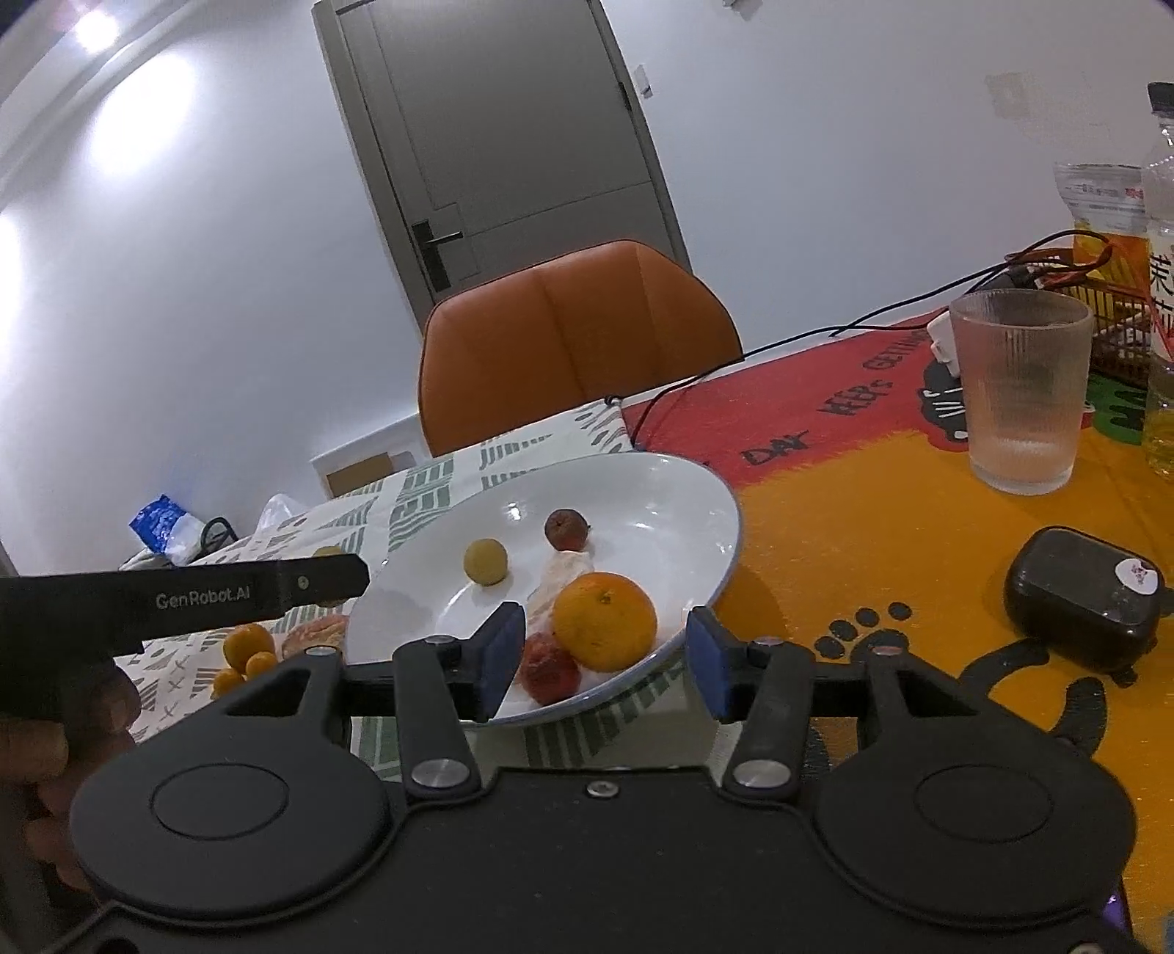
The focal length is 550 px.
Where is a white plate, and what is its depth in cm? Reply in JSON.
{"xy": [666, 521], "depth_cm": 28.8}
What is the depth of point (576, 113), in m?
1.430
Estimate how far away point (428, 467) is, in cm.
55.0
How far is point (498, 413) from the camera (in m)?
0.758
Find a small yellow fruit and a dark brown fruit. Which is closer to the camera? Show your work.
Small yellow fruit: at (486, 564), depth ≈ 30.5 cm
Dark brown fruit: at (548, 671), depth ≈ 21.2 cm
Comparison: 21.2 < 30.5
Answer: dark brown fruit
